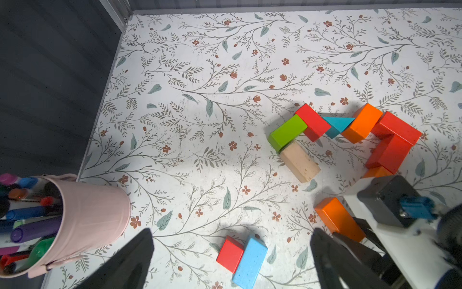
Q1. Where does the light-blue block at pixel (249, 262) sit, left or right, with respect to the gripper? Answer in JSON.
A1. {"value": "right"}

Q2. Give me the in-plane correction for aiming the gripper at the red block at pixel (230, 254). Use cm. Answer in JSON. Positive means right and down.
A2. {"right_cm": -0.1, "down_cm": 14.5}

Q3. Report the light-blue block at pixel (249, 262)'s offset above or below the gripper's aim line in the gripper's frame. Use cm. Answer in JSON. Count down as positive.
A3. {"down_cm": 15.0}

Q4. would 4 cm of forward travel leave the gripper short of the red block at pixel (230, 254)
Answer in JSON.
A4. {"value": true}

